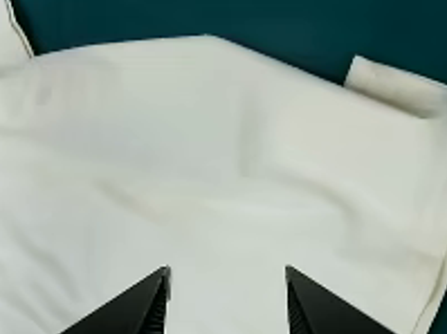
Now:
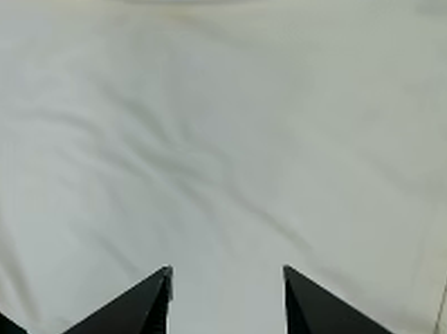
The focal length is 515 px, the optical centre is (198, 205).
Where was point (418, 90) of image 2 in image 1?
hidden
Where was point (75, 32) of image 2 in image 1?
[5, 161]
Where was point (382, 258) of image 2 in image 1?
out of view
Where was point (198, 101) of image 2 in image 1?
[129, 266]
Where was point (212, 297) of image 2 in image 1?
out of view
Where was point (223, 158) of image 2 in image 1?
hidden
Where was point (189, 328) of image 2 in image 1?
out of view
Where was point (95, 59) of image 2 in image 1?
[24, 194]
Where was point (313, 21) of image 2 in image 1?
[250, 220]
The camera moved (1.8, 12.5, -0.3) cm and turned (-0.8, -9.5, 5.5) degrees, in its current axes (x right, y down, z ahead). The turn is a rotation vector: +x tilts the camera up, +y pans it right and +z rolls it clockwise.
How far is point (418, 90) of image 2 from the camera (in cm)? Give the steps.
In image 1: hidden, so can't triangulate
Depth ≈ 32.2 cm
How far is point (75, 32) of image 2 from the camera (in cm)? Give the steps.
In image 1: (5, 161)
Lens distortion: small
Corrected for the turn = (5, 161) rotated by (0.8, 9.5, -5.5) degrees = (94, 170)
Disparity in y = 170 - 32 = 138 px
Pixels from centre = 170 - 205 = -35 px
Depth = (focal length · move down - pixels from centre · move ahead) / disparity = (515 · 12.5 - (-35) · (-0.3)) / 138 = (6437.5 - 10.5) / 138 = 6427 / 138 = 46.6 cm
